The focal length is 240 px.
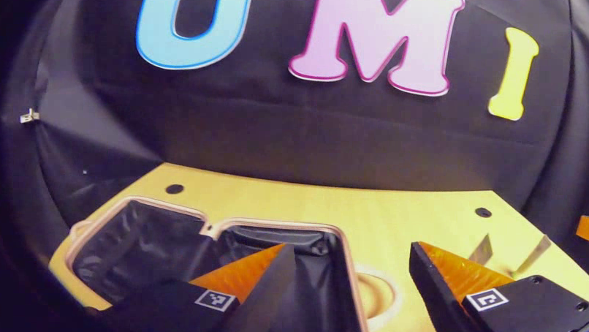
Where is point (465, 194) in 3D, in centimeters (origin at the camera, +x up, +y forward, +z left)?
(-12.2, 59.9, -53.6)

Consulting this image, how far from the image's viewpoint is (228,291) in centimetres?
9.1

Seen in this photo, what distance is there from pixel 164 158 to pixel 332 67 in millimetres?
591

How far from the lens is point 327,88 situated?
46.6 cm

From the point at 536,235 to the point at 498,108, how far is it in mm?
434

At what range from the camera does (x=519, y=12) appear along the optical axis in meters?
0.258

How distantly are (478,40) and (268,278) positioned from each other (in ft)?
2.081

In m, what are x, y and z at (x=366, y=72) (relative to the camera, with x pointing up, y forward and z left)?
(0.219, 0.430, -0.143)

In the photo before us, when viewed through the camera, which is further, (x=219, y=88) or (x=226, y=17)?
(x=219, y=88)

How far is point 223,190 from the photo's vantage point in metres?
0.623

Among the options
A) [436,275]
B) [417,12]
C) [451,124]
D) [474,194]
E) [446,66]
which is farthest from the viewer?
[474,194]

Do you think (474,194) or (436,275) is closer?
(436,275)

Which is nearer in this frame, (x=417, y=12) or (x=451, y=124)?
(x=417, y=12)

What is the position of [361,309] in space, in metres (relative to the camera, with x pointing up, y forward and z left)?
(-0.206, 0.232, -0.067)

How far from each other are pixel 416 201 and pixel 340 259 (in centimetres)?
36.8

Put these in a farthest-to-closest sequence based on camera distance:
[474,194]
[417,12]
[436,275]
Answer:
[474,194]
[417,12]
[436,275]

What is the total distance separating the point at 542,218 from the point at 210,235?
1.041 metres

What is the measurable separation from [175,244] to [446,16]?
74.9cm

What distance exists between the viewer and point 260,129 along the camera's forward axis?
0.547 m

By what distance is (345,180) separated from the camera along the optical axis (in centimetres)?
62.1

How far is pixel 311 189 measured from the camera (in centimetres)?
64.8

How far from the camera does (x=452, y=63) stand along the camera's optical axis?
0.391 m

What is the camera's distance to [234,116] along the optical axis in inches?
20.86
